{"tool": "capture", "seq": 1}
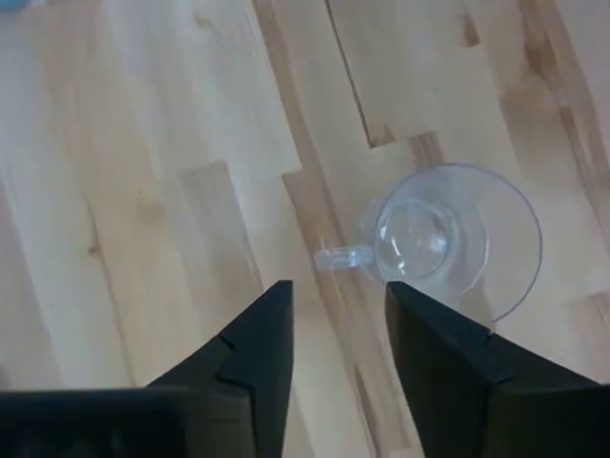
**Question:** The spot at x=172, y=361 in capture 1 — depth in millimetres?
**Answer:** 252 millimeters

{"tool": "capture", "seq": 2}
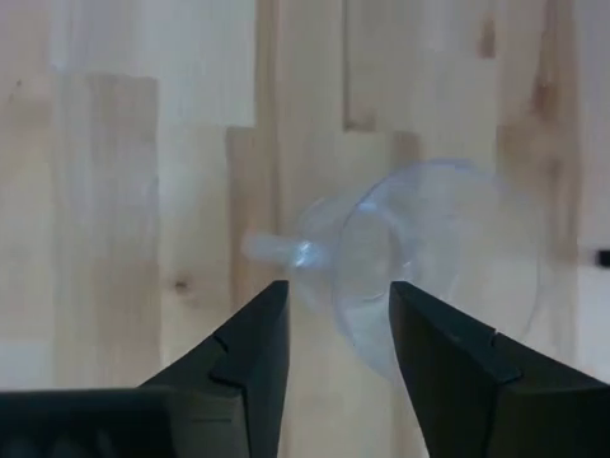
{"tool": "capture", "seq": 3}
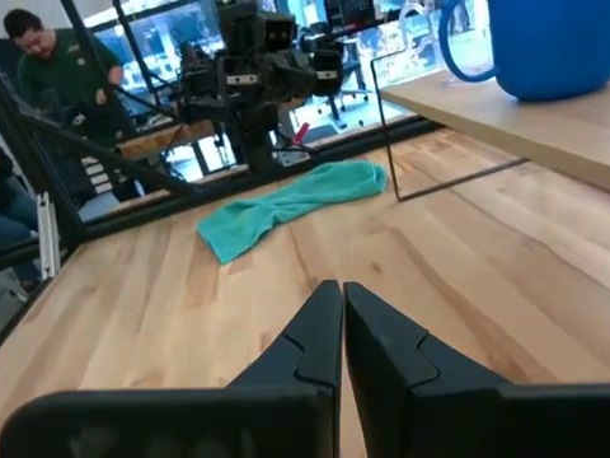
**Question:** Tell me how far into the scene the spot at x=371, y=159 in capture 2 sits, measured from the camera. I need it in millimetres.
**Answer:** 209 millimeters

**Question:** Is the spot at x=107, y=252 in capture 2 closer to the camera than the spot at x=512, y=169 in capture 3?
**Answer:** yes

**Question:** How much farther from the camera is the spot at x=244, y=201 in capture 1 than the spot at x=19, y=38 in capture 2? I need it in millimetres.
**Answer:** 82 millimeters

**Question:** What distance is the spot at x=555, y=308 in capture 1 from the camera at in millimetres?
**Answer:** 257 millimeters

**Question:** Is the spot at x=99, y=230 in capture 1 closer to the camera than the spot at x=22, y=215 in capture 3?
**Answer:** yes

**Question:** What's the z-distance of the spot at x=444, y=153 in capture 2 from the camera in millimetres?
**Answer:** 218 millimeters

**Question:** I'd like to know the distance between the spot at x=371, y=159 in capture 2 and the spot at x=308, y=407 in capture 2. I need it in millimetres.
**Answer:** 127 millimeters

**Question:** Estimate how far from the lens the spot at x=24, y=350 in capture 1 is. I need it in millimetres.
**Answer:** 251 millimeters

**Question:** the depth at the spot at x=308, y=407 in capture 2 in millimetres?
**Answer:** 204 millimeters

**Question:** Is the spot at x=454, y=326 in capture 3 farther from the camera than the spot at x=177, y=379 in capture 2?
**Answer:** yes

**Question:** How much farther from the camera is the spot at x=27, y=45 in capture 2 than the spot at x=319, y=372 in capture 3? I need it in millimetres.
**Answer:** 112 millimeters

